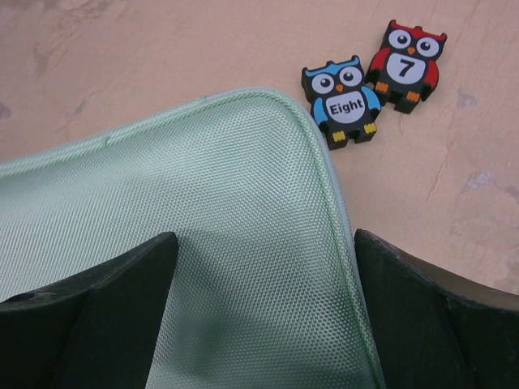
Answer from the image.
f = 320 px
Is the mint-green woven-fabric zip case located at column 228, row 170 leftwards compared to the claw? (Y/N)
Y
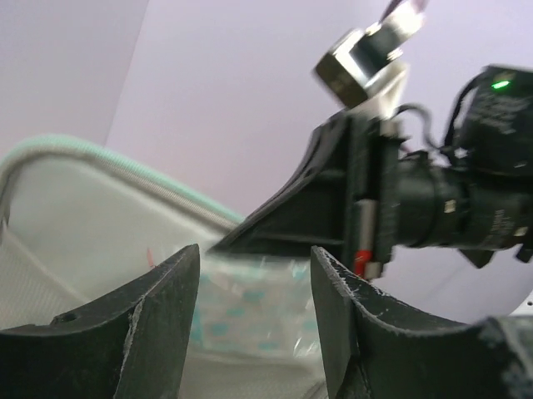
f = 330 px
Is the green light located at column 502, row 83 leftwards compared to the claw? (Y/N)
N
